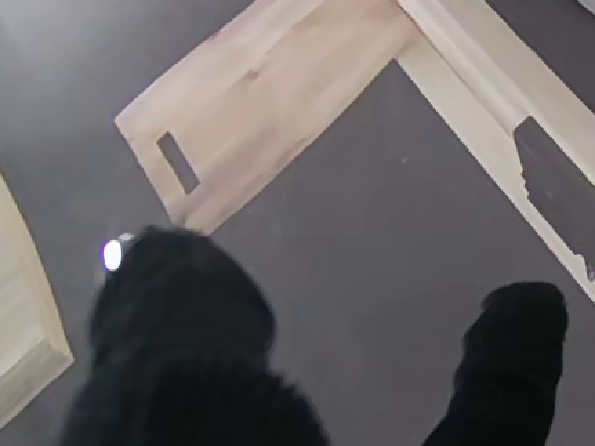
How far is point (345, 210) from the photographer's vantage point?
26.73 inches

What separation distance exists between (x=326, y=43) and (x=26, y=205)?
1.140 feet

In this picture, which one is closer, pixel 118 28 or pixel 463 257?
pixel 463 257

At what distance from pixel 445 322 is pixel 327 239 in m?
0.140

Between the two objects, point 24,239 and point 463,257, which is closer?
point 463,257

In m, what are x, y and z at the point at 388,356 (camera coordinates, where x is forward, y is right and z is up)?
(0.600, 0.072, -0.105)

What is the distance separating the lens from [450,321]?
0.581 metres

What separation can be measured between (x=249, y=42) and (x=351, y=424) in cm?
41.4

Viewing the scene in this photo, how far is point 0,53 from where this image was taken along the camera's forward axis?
39.45 inches

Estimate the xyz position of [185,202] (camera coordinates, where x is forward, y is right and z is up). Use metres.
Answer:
(0.771, -0.096, 0.018)

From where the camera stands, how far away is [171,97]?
0.840m

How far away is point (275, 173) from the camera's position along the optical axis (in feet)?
2.409

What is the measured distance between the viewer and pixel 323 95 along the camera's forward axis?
0.743m

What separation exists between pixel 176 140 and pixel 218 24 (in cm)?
13.5

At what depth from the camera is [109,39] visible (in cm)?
92.1

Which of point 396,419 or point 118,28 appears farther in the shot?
point 118,28

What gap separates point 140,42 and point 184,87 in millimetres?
94

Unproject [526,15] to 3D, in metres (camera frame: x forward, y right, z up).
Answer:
(0.625, 0.191, 0.177)

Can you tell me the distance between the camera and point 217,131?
791mm

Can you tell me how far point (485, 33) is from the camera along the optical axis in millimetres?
646

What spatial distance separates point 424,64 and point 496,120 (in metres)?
0.101
